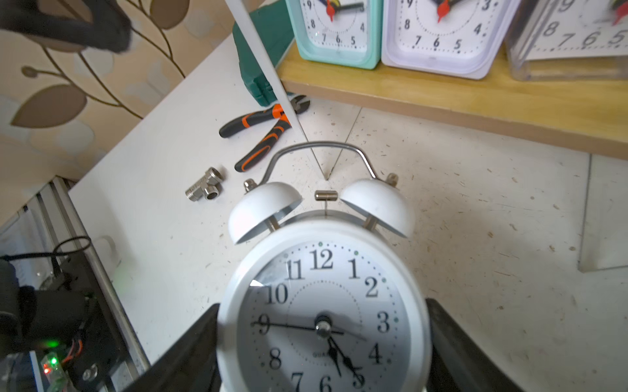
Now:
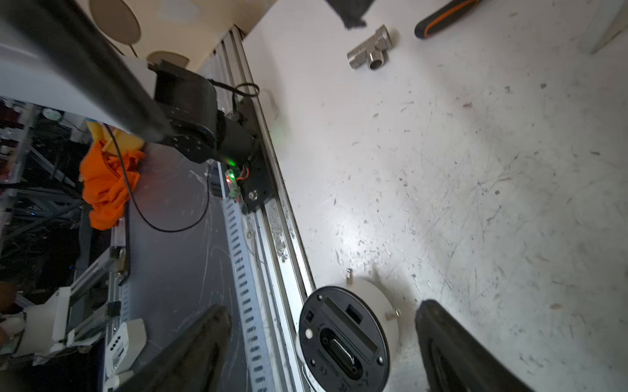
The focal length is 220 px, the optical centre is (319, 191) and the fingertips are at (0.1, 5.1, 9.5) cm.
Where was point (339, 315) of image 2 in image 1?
out of view
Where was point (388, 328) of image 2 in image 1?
out of view
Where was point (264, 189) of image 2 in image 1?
[107, 357]
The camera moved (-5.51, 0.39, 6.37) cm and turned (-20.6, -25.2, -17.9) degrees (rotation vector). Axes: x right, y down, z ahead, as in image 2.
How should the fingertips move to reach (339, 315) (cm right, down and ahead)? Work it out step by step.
In image 1: out of view, so can't triangulate
Depth ≈ 18.3 cm
Right of the camera ≈ 1.7 cm
Down from the camera ≈ 9.6 cm
Offset = (right, down, depth) - fingertips = (1.7, 9.6, 18.3) - (0.1, 5.1, 9.5) = (1.6, 4.5, 8.8) cm
Between the fingers? no
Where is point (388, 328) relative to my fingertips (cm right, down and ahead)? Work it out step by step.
In image 1: out of view, so can't triangulate
Depth ≈ 19.2 cm
Right of the camera ≈ 6.1 cm
Down from the camera ≈ 11.1 cm
Offset = (right, down, depth) - fingertips = (6.1, 11.1, 19.2) - (0.1, 5.1, 9.5) = (6.0, 6.0, 9.7) cm
Between the fingers? no
